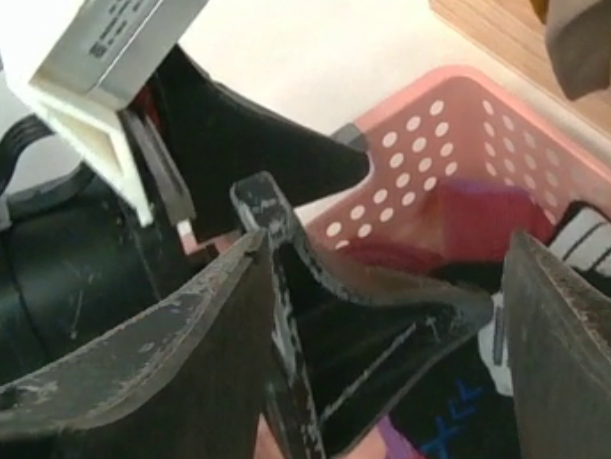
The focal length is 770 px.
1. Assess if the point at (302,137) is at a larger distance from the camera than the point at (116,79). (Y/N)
Y
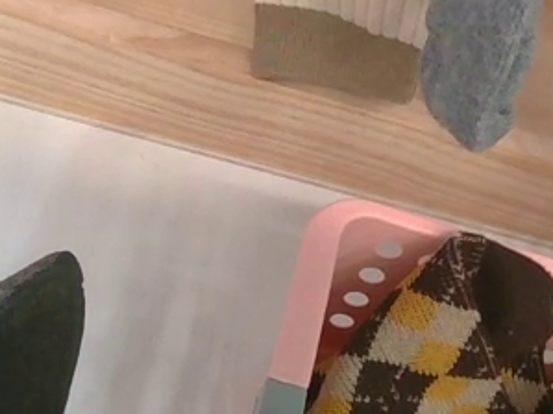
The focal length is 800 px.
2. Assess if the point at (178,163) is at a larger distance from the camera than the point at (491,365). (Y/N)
Y
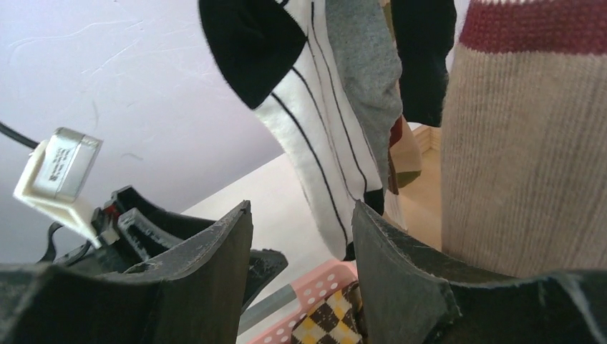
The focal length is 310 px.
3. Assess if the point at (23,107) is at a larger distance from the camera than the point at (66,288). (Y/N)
Y
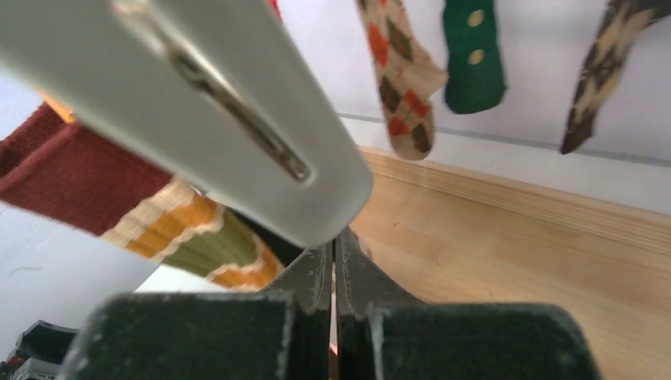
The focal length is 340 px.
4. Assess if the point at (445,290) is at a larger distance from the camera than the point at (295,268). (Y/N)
Y
